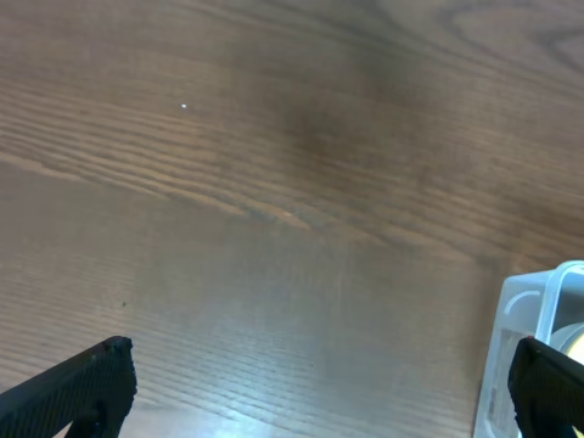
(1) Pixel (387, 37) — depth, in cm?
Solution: I'd estimate 40.2 cm.
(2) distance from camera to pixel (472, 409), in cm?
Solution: Roughly 34.6 cm from the viewpoint.
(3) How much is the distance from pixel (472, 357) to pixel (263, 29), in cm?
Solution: 38.0 cm
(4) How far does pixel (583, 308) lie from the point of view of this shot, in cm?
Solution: Somewhere near 35.3 cm.
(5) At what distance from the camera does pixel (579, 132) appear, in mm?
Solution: That's 384 mm.
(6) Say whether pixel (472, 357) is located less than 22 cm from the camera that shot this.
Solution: nope
